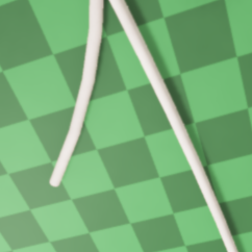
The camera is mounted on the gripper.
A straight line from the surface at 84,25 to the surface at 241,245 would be 18 cm long.
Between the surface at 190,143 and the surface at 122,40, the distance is 7 cm.
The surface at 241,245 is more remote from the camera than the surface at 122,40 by 6 cm.
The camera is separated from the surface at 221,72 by 19 cm.
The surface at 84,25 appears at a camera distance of 19 cm.
